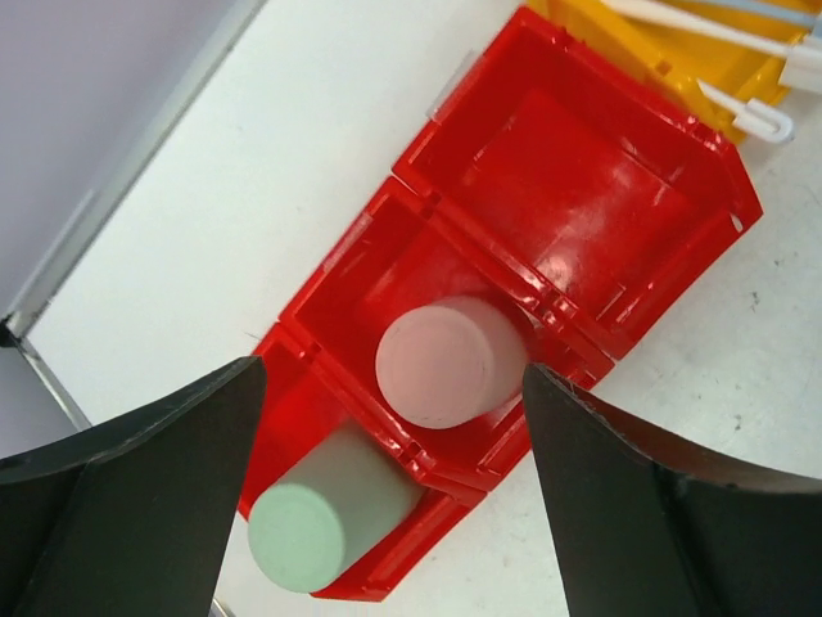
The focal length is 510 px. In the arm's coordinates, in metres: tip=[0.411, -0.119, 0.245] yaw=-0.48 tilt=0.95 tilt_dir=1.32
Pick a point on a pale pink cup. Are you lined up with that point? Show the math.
Pale pink cup: pixel (452, 359)
Going straight down, the gripper lands at: (464, 355)
Offset right in the picture ≈ -0.005 m
Offset up in the picture ≈ -0.003 m
Picture right, in the arm's axes = (cos(yaw), sin(yaw)) = (cos(-0.48), sin(-0.48)) = (0.887, -0.462)
Picture up, in the arm's axes = (-sin(yaw), cos(yaw)) = (0.462, 0.887)
Move = offset right × picture right + offset up × picture up = -0.005 × (0.887, -0.462) + (-0.003) × (0.462, 0.887) = (-0.006, 0.000) m
New position = tip + move = (0.411, -0.119) + (-0.006, 0.000) = (0.405, -0.119) m
Length of the move = √((-0.006)² + 0.000²) = 0.006 m
Lined up (within 0.02 m)? 0.006 < 0.02, so yes
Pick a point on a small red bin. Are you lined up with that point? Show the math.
Small red bin: pixel (563, 198)
Going straight down, the gripper lands at: (464, 355)
Offset right in the picture ≈ 0.043 m
Offset up in the picture ≈ 0.102 m
Picture right, in the arm's axes = (cos(yaw), sin(yaw)) = (cos(-0.48), sin(-0.48)) = (0.887, -0.462)
Picture up, in the arm's axes = (-sin(yaw), cos(yaw)) = (0.462, 0.887)
Move = offset right × picture right + offset up × picture up = 0.043 × (0.887, -0.462) + 0.102 × (0.462, 0.887) = (0.085, 0.071) m
New position = tip + move = (0.411, -0.119) + (0.085, 0.071) = (0.496, -0.048) m
Length of the move = √(0.085² + 0.071²) = 0.111 m
Lined up (within 0.02 m)? 0.111 ≥ 0.02, so no
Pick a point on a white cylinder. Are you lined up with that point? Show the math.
White cylinder: pixel (347, 495)
Going straight down, the gripper lands at: (464, 355)
Offset right in the picture ≈ -0.071 m
Offset up in the picture ≈ -0.082 m
Picture right, in the arm's axes = (cos(yaw), sin(yaw)) = (cos(-0.48), sin(-0.48)) = (0.887, -0.462)
Picture up, in the arm's axes = (-sin(yaw), cos(yaw)) = (0.462, 0.887)
Move = offset right × picture right + offset up × picture up = -0.071 × (0.887, -0.462) + (-0.082) × (0.462, 0.887) = (-0.101, -0.040) m
New position = tip + move = (0.411, -0.119) + (-0.101, -0.040) = (0.310, -0.159) m
Length of the move = √((-0.101)² + (-0.040)²) = 0.109 m
Lined up (within 0.02 m)? 0.109 ≥ 0.02, so no
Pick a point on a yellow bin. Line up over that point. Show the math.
Yellow bin: pixel (665, 58)
Going straight down, the gripper lands at: (464, 355)
Offset right in the picture ≈ 0.098 m
Offset up in the picture ≈ 0.155 m
Picture right, in the arm's axes = (cos(yaw), sin(yaw)) = (cos(-0.48), sin(-0.48)) = (0.887, -0.462)
Picture up, in the arm's axes = (-sin(yaw), cos(yaw)) = (0.462, 0.887)
Move = offset right × picture right + offset up × picture up = 0.098 × (0.887, -0.462) + 0.155 × (0.462, 0.887) = (0.159, 0.092) m
New position = tip + move = (0.411, -0.119) + (0.159, 0.092) = (0.570, -0.027) m
Length of the move = √(0.159² + 0.092²) = 0.184 m
Lined up before the move (within 0.02 m)? 0.184 ≥ 0.02, so no
